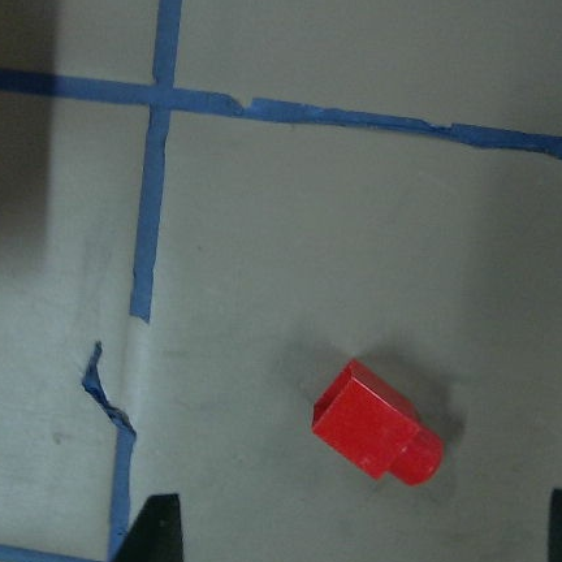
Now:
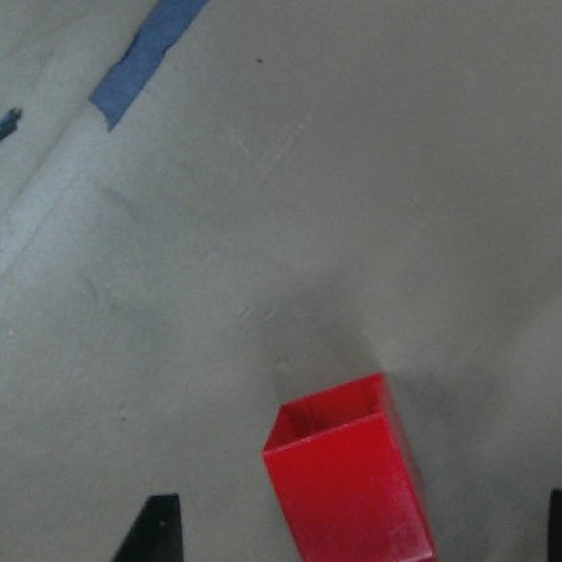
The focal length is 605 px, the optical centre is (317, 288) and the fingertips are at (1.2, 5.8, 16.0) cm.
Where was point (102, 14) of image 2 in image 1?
[111, 273]
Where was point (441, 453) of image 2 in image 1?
[409, 379]
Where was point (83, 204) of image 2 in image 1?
[157, 366]
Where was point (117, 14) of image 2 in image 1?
[118, 268]
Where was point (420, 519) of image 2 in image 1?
[402, 416]
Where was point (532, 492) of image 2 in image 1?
[466, 369]
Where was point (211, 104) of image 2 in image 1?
[189, 282]
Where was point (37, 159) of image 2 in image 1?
[120, 358]
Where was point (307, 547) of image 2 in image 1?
[359, 461]
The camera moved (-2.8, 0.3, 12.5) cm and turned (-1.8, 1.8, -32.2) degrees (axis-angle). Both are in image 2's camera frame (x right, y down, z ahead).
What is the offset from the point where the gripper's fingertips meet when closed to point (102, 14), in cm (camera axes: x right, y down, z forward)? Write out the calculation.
Same point in image 1: (111, 273)
Lens distortion: small
Without the rotation = (111, 273) rotated by (1.8, -1.8, 32.2) degrees = (135, 140)
Disparity in y = 140 − 14 = 126 px
Pixels from centre = 140 − 288 = -148 px
Depth = (focal length × move down − pixels from centre × move ahead) ÷ disparity = (605 × 0.3 − (-148) × 12.5) ÷ 126 = (181.5 − (-1850)) ÷ 126 = 2031.5 ÷ 126 = 16.1 cm
Right of the camera = (x − centre x) × depth ÷ focal length = (102 − 317) × 16.1 ÷ 605 = -5.7 cm
Down from the camera = (y − centre y) × depth ÷ focal length = (14 − 288) × 16.1 ÷ 605 = -7.3 cm
From the fingertips = (right, down, depth) − fingertips = (-5.7, -7.3, 16.1) − (1.2, 5.8, 16.0) = (-6.9, -13.1, 0.1) cm
Between the fingers? no
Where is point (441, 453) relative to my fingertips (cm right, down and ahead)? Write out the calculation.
Same point in image 1: (409, 379)
Lens distortion: small
Without the rotation = (409, 379) rotated by (1.8, -1.8, 32.2) degrees = (333, 390)
Disparity in x = 333 − 441 = -108 px
Pixels from centre = 333 − 317 = 16 px
Depth = (focal length × move right − pixels from centre × move ahead) ÷ disparity = (605 × (-2.8) − 16 × 12.5) ÷ (-108) = (-1694 − 200) ÷ (-108) = -1894 ÷ (-108) = 17.5 cm
Right of the camera = (x − centre x) × depth ÷ focal length = (441 − 317) × 17.5 ÷ 605 = 3.6 cm
Down from the camera = (y − centre y) × depth ÷ focal length = (453 − 288) × 17.5 ÷ 605 = 4.8 cm
From the fingertips = (right, down, depth) − fingertips = (3.6, 4.8, 17.5) − (1.2, 5.8, 16.0) = (2.4, -1.0, 1.5) cm
Between the fingers? no
